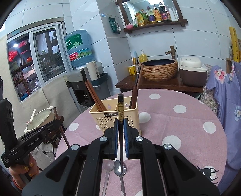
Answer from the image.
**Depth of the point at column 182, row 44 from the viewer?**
I'd say 71.1 centimetres.

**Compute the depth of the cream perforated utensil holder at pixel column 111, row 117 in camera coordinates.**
I'd say 25.6 centimetres.

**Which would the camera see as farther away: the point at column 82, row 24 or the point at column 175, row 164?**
The point at column 82, row 24, by depth.

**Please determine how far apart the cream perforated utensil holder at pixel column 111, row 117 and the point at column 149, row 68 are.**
It comes to 56.0 centimetres.

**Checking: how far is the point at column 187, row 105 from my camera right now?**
38.3 centimetres or so.

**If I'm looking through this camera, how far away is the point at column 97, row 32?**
The depth is 74.8 centimetres.

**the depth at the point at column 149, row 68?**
Depth: 67.2 centimetres.

